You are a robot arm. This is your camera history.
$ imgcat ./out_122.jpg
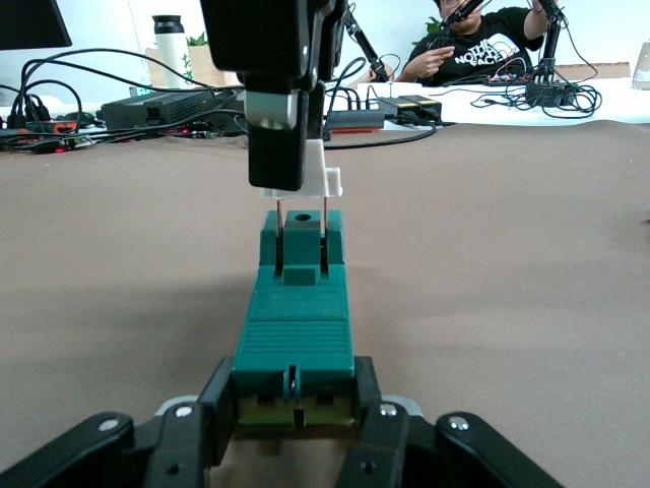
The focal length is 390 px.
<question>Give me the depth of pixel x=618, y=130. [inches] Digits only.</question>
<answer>21.8</answer>
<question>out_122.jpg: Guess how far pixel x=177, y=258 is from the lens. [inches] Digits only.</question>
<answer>11.0</answer>
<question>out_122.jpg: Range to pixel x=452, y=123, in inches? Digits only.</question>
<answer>25.3</answer>
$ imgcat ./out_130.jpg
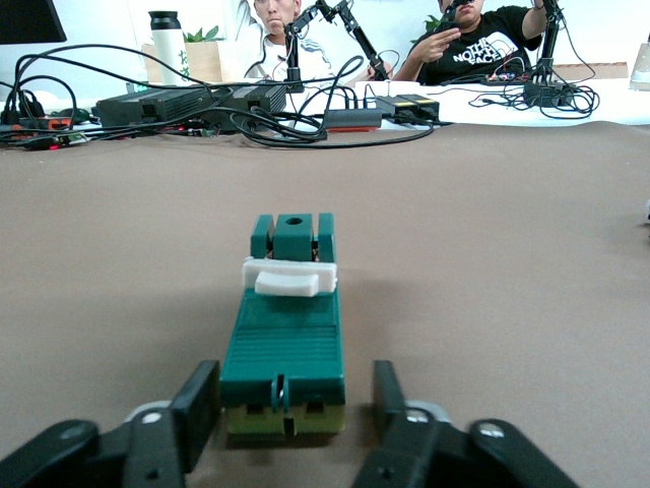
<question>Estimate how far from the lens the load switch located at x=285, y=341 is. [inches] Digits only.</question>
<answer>5.8</answer>
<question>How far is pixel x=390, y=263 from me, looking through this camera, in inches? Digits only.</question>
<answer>10.1</answer>
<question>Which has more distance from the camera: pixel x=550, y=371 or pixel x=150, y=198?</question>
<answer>pixel x=150, y=198</answer>
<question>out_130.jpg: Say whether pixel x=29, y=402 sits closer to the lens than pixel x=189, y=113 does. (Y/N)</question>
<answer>Y</answer>
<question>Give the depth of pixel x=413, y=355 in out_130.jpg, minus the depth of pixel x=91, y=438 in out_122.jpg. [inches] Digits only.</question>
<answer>3.2</answer>
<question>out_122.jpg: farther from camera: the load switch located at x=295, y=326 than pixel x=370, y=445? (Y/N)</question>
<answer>Y</answer>
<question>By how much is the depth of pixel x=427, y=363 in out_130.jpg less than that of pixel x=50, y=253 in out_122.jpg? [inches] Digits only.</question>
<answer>4.6</answer>
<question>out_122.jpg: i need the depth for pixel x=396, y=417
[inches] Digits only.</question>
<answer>4.5</answer>
